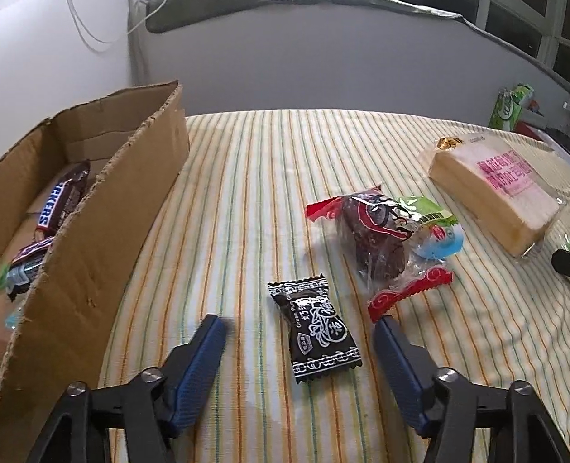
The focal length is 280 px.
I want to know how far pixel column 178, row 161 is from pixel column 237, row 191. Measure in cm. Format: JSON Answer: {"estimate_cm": 5}
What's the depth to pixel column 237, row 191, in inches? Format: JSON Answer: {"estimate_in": 7}
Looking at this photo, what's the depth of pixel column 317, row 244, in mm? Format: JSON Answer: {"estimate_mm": 152}
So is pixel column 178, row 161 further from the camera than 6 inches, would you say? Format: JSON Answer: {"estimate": true}
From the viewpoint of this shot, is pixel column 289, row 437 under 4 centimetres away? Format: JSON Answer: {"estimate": false}
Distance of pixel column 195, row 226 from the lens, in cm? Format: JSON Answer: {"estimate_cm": 16}
